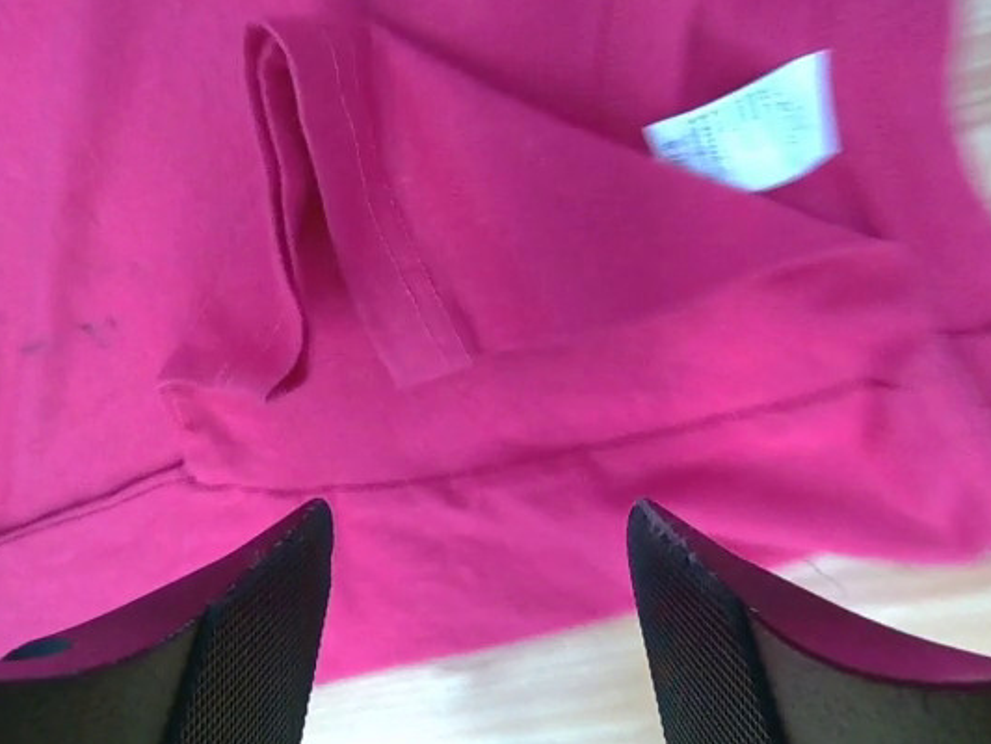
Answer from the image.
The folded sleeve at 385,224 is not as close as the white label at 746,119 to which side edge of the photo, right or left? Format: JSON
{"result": "right"}
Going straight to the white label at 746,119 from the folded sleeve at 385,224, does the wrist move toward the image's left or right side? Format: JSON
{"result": "right"}
